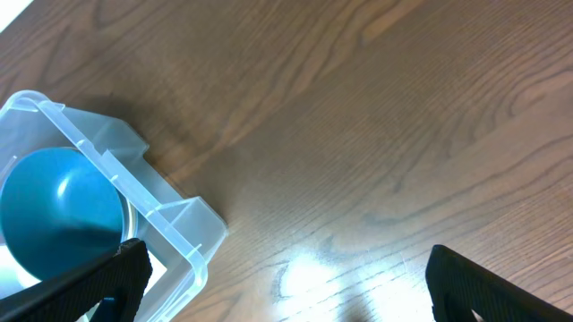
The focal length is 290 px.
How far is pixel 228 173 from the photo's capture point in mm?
405

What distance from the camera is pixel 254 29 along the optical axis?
0.38 meters

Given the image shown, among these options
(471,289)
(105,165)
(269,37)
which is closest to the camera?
(471,289)

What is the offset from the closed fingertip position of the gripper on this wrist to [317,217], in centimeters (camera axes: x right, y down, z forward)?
(4.5, 4.3, 29.7)

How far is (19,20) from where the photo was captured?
43.3 cm

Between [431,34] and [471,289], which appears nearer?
[471,289]

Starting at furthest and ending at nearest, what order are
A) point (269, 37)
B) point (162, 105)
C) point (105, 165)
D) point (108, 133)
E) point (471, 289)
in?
point (162, 105) → point (269, 37) → point (108, 133) → point (105, 165) → point (471, 289)

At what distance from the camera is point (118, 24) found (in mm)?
411

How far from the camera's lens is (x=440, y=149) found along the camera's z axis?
0.36 m

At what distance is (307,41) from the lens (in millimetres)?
374

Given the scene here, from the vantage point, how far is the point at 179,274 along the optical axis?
42.5 centimetres

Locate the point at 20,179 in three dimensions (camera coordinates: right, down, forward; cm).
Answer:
(-32.4, 2.4, 35.4)

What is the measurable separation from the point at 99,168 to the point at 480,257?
1.500 feet

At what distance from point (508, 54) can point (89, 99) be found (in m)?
0.56

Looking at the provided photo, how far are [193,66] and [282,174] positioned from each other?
7.59 inches

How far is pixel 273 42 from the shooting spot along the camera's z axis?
38.0 centimetres

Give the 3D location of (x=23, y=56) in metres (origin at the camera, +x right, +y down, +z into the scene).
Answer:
(-0.395, -0.157, 0.437)

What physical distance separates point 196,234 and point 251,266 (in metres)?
0.11

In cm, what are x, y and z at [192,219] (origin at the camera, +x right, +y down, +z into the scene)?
(-11.4, 7.5, 36.2)

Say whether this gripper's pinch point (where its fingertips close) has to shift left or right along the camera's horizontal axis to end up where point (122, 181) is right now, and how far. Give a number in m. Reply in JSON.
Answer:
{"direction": "left", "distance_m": 0.169}

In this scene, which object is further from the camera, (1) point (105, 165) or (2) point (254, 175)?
(2) point (254, 175)

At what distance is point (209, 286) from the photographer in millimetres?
425

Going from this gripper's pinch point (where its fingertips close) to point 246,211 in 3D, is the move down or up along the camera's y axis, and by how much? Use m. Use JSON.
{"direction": "down", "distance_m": 0.037}

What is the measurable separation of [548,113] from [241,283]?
447mm

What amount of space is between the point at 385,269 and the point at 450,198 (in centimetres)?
12.5

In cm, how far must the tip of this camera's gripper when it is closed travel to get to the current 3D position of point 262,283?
34.8

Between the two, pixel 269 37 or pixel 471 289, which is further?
pixel 269 37
